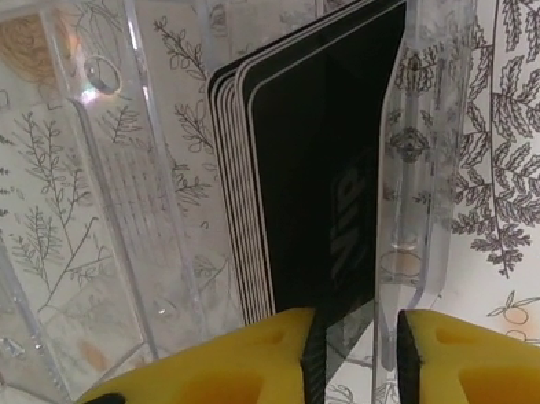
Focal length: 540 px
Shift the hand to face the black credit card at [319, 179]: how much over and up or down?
Left 0.8 cm, then up 2.2 cm.
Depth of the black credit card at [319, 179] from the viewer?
Roughly 9.8 cm.
